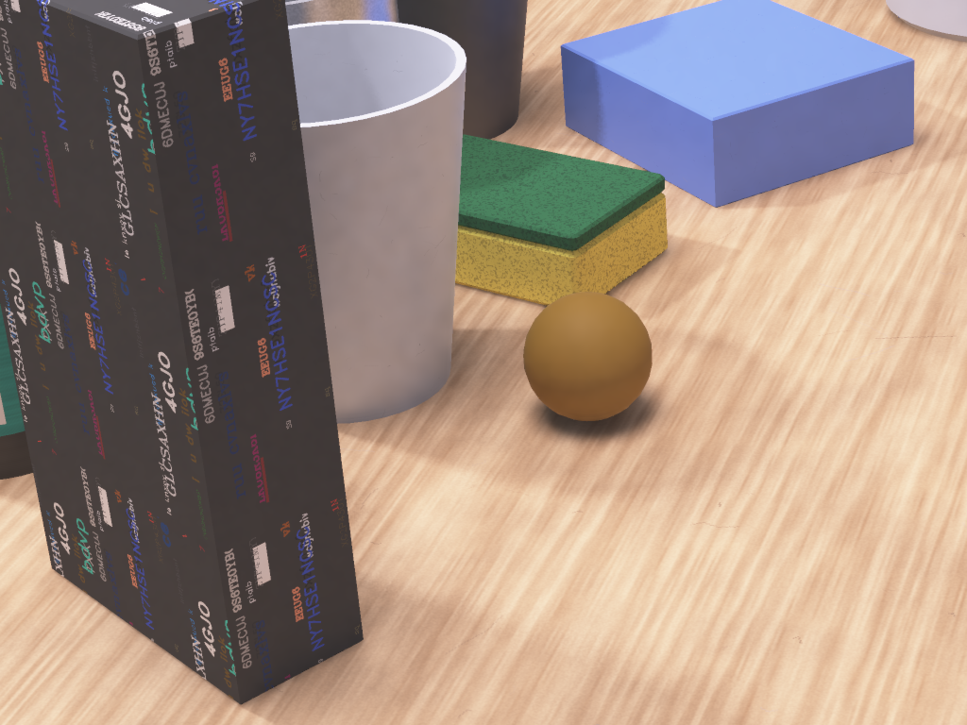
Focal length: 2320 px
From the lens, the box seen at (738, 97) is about 85 centimeters away.
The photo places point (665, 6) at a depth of 106 centimeters.
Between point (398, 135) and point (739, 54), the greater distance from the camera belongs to point (739, 54).
